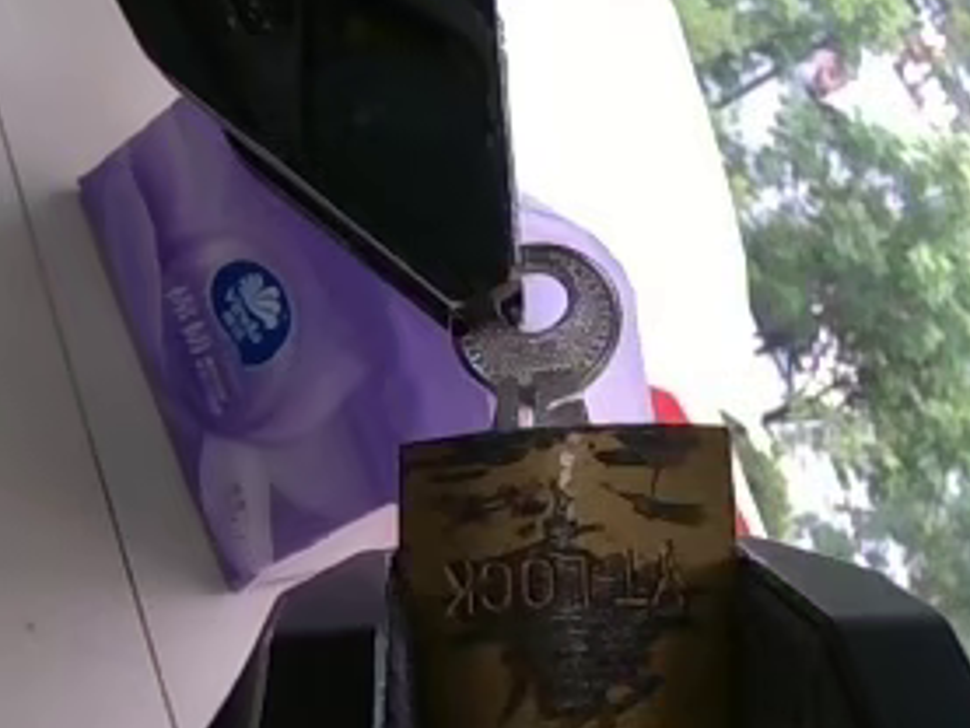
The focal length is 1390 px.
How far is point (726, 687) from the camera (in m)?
0.094
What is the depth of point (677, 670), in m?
0.093
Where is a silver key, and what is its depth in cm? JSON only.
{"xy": [537, 372], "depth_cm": 10.8}
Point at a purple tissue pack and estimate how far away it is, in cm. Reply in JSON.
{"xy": [295, 372], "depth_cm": 31.4}
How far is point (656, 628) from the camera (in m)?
0.094
